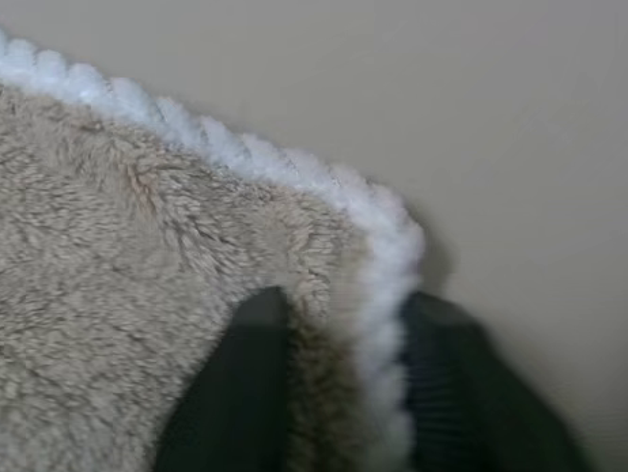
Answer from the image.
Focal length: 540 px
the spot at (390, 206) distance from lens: 98 mm
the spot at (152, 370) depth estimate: 85 mm
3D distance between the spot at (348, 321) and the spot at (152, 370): 33 mm
